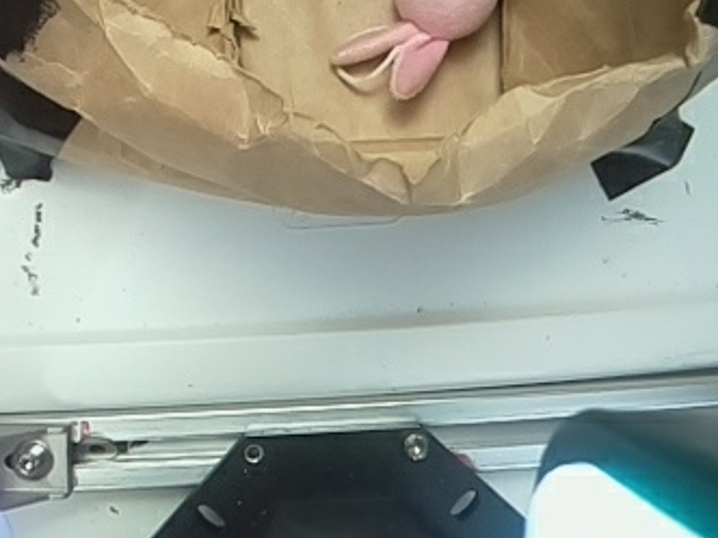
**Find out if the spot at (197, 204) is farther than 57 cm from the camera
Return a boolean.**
false

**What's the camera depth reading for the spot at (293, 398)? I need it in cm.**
Somewhere near 27.8 cm.

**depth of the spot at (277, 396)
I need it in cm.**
Close to 27.7 cm.

